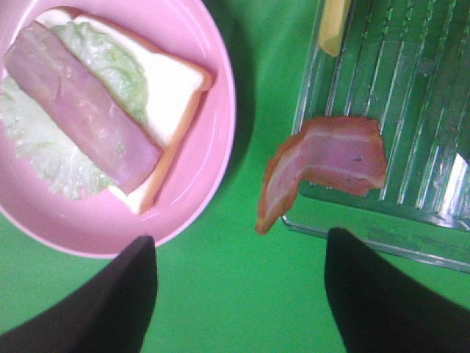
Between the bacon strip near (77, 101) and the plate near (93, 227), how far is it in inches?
3.8 inches

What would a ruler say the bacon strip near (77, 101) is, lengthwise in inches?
5.0 inches

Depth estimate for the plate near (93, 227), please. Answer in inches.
11.0 inches

